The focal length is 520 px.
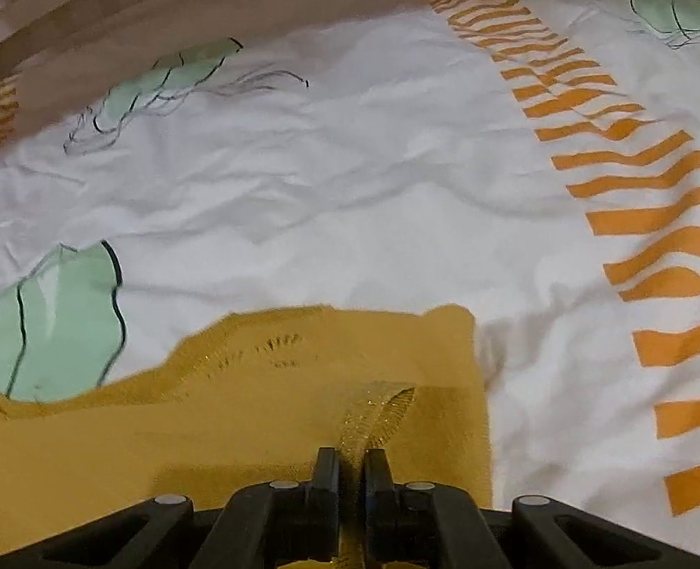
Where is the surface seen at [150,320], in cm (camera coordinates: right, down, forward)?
(-10.9, 1.8, 27.1)

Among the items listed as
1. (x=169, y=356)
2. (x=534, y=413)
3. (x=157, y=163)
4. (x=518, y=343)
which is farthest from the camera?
(x=157, y=163)

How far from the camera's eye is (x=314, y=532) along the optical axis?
0.09m

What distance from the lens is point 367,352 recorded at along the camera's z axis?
0.691 feet

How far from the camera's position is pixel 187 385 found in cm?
22.4

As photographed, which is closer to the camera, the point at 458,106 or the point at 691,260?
the point at 691,260

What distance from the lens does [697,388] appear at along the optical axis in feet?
0.53

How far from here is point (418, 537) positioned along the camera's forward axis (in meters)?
0.09

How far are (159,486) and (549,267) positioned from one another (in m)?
0.19

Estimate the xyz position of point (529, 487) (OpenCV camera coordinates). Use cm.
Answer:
(6.1, 6.7, 15.9)

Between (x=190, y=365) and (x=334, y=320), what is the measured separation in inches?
2.77

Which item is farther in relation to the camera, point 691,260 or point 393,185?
point 393,185

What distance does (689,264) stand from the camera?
20.1 cm

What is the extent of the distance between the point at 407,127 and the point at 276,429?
0.774 feet

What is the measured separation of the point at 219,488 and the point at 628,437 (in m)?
0.15

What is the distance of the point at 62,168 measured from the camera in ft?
1.79

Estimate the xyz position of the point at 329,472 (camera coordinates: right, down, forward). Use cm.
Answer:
(-0.5, 4.1, 10.8)

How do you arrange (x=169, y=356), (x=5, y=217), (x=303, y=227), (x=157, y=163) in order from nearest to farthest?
(x=169, y=356) → (x=303, y=227) → (x=157, y=163) → (x=5, y=217)

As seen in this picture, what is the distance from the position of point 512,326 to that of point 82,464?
200 millimetres

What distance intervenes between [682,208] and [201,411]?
251mm

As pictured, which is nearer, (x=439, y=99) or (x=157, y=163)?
(x=439, y=99)

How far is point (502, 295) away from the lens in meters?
0.22

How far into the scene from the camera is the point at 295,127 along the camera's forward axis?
0.40 meters
